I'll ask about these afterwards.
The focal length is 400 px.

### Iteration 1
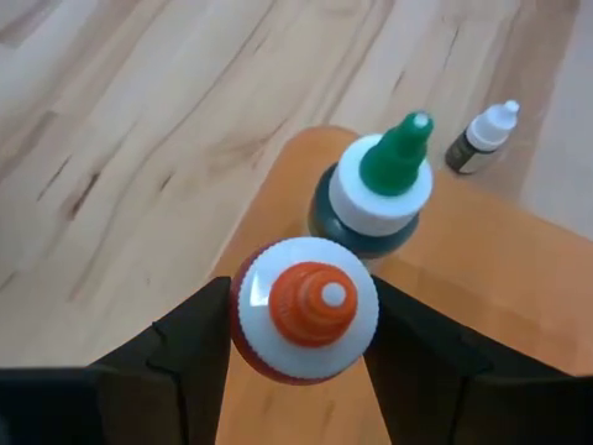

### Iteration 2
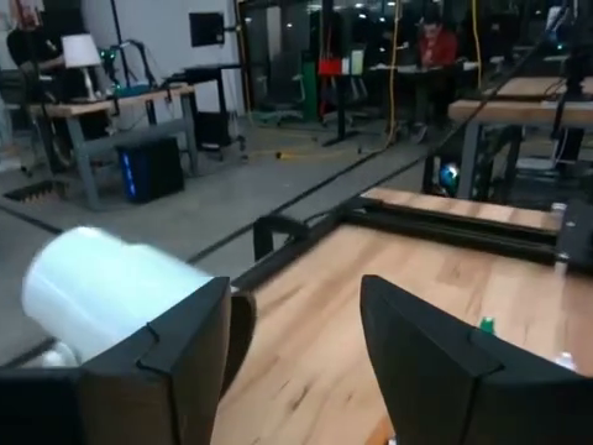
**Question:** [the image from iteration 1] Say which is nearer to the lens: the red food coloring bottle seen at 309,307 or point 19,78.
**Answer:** The red food coloring bottle seen at 309,307

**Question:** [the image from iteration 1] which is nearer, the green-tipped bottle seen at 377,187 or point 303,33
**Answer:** The green-tipped bottle seen at 377,187

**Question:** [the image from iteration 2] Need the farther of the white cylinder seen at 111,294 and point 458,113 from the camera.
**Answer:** Point 458,113

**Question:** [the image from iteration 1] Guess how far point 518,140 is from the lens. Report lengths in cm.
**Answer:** 25.0 centimeters

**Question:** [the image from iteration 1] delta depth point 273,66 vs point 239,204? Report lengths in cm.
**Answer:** 3.5 centimeters

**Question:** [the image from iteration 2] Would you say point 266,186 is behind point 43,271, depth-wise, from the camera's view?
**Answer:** Yep

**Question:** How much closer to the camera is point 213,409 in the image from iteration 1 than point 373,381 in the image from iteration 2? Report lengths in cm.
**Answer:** 29.8 centimeters

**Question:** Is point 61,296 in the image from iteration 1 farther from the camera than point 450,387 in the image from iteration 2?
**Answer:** Yep

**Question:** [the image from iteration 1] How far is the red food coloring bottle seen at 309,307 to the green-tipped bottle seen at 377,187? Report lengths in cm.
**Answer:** 4.5 centimeters

